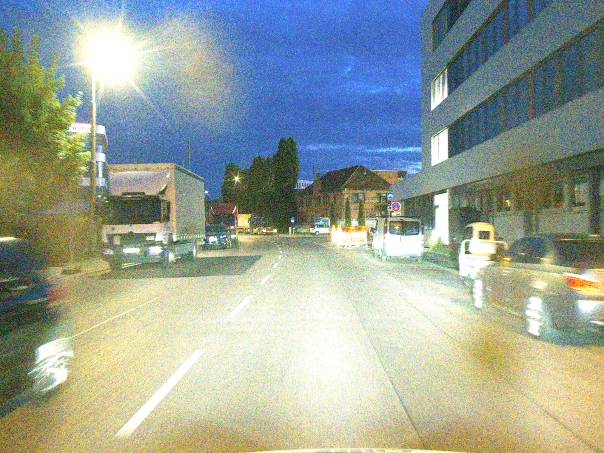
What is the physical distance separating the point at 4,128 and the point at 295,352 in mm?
21334

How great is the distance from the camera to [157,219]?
2254 centimetres

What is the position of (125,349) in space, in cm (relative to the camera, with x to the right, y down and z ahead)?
(-226, 151, 798)

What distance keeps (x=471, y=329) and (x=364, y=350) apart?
2.51 metres

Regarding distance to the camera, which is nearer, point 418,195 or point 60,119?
point 60,119

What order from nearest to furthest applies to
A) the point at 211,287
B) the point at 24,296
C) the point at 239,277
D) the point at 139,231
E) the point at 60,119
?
1. the point at 24,296
2. the point at 211,287
3. the point at 239,277
4. the point at 139,231
5. the point at 60,119

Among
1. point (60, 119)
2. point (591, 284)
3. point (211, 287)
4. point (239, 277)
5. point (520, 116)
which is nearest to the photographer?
point (591, 284)

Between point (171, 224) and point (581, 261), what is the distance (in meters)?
18.1

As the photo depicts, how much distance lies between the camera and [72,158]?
86.4 ft

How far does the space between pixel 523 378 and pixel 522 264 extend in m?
3.48

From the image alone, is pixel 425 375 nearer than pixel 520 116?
Yes

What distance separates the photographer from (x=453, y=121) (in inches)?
1318

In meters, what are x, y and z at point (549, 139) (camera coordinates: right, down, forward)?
(8.35, -2.79, 20.21)

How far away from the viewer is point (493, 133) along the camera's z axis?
26.6 m

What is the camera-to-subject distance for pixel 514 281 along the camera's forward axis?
951cm

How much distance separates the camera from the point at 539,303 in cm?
847

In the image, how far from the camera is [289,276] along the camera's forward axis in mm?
19143

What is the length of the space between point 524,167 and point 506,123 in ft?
10.9

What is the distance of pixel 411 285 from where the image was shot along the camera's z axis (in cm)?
1671

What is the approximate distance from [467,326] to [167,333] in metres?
4.63

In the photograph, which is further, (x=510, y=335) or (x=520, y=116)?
(x=520, y=116)

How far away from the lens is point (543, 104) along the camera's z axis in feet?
68.7

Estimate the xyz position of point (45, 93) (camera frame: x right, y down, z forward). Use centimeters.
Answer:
(-1096, -541, 2661)
